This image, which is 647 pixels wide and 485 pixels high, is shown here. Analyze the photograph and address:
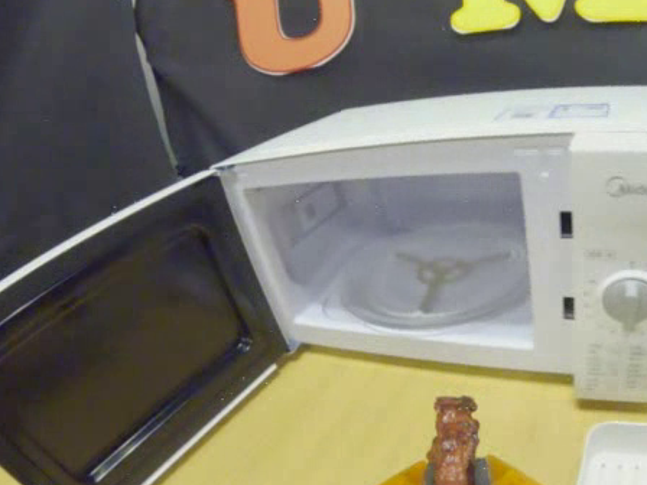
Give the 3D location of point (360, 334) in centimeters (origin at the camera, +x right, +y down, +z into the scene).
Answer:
(3.7, 10.8, 47.7)

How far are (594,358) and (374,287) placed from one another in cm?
29.0

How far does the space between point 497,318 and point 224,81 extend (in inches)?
29.38

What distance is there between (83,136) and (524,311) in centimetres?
103.5

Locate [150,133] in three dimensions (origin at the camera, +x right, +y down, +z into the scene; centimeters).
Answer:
(-39.9, -27.7, 97.5)

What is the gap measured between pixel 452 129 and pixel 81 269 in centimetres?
33.5

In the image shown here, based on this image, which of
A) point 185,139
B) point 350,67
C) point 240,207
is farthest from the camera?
point 185,139

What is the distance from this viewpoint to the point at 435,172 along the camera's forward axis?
333mm

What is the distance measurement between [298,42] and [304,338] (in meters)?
0.596

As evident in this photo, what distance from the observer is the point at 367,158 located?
1.187 ft

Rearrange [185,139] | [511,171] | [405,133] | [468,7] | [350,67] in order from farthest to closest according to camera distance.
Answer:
1. [185,139]
2. [350,67]
3. [468,7]
4. [405,133]
5. [511,171]

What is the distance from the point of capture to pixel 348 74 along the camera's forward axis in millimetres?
782

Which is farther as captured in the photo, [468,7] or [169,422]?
[468,7]

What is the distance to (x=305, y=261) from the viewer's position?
569 millimetres

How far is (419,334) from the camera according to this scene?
1.441 feet

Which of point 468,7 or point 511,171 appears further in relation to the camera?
point 468,7

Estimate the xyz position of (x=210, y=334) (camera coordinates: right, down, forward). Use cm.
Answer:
(-12.2, 10.4, 46.8)

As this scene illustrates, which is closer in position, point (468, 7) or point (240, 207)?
point (240, 207)

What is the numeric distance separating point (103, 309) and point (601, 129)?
42.8 centimetres

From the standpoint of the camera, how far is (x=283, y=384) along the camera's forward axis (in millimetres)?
495

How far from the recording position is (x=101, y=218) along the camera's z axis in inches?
42.36

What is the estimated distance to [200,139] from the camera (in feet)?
3.147

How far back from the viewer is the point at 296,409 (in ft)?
1.471
